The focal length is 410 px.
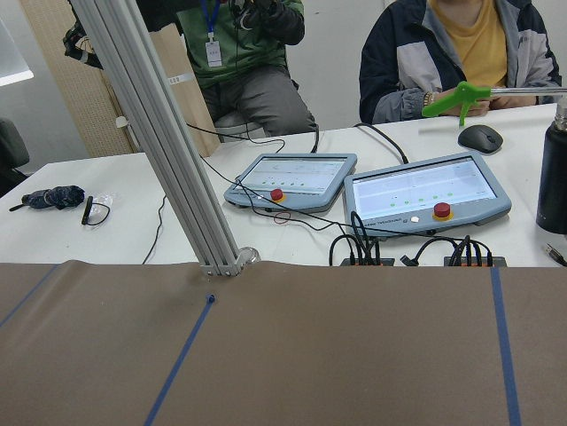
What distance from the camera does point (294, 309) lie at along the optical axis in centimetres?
57.7

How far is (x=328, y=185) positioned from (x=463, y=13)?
0.713 metres

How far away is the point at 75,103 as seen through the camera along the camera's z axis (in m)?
2.681

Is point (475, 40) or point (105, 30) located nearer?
point (105, 30)

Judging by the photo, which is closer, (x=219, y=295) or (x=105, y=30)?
(x=105, y=30)

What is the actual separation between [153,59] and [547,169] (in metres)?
0.615

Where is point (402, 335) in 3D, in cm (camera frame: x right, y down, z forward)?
(14.4, 15.1, 49.9)

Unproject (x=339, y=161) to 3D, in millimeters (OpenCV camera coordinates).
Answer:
(139, -128, 1033)

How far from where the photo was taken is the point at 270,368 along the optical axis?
20.02 inches

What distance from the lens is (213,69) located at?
5.050 feet

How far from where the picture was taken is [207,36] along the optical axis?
1.498 meters

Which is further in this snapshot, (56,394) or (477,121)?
(477,121)

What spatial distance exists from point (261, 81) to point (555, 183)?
3.556ft

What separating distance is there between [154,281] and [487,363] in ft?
1.706

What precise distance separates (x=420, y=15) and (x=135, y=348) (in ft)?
3.895

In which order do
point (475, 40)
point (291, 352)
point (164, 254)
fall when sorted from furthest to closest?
point (475, 40)
point (164, 254)
point (291, 352)

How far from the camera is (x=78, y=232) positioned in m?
1.150

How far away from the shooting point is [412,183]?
2.879 feet

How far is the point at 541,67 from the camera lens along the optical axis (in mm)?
1251

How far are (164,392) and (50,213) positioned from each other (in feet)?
3.257

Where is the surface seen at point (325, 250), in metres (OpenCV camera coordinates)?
(0.082, 0.078, 0.817)

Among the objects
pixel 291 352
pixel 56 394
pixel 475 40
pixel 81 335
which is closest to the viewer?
pixel 291 352

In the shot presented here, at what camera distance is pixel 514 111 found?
3.514 ft
